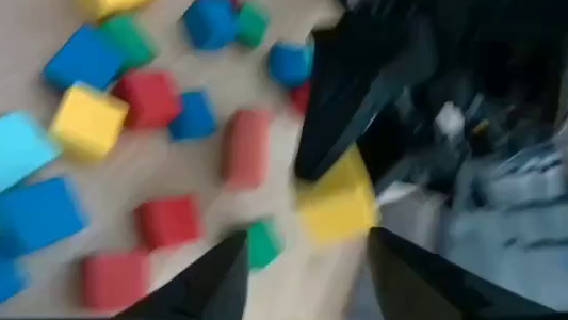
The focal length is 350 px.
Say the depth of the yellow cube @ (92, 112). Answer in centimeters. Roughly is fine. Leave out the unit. 19
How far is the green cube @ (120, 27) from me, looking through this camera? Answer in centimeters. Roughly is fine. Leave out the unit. 22
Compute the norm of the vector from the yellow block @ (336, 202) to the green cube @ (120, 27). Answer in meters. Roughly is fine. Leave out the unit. 0.18
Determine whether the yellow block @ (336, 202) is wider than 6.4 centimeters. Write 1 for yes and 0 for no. 0
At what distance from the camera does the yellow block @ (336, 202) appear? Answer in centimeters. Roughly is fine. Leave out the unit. 15
